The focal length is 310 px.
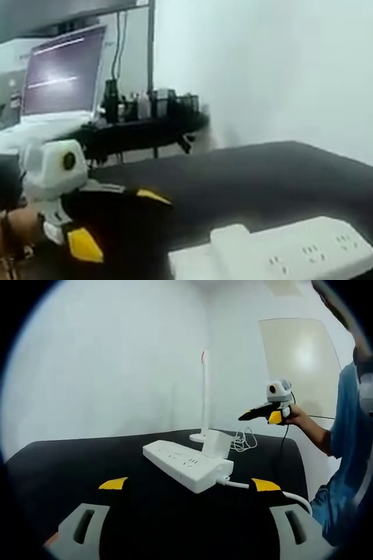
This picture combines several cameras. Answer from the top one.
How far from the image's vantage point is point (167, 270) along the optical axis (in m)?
0.32

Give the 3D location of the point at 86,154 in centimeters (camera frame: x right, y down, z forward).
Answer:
(-48.3, 5.5, 141.6)

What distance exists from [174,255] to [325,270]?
152mm

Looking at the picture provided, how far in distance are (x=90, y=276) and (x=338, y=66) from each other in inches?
28.18

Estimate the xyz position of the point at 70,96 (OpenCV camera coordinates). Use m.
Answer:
(-0.313, -0.120, 0.773)

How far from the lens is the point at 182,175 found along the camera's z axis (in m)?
0.65

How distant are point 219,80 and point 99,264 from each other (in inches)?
45.80

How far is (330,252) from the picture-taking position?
263 millimetres

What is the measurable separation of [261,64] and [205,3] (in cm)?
67.2

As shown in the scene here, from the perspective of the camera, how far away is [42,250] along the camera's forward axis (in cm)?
38.2

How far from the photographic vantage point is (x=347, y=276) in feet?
0.82

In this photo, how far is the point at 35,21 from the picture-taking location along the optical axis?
2.419 ft

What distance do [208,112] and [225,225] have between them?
45.77 inches

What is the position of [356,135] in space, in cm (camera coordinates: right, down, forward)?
(40.7, -1.9, 66.4)

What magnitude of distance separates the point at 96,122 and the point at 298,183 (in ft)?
1.60

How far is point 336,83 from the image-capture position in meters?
0.72

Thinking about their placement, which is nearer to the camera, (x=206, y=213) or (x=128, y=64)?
(x=206, y=213)

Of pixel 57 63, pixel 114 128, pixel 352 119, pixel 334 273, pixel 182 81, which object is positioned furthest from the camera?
pixel 182 81

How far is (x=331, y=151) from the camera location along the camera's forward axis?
756 mm

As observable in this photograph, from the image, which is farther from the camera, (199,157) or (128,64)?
(128,64)

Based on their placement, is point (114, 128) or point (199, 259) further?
point (114, 128)

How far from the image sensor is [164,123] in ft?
4.93

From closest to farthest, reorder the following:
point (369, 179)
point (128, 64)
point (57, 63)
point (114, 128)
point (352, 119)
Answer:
point (369, 179)
point (352, 119)
point (57, 63)
point (114, 128)
point (128, 64)
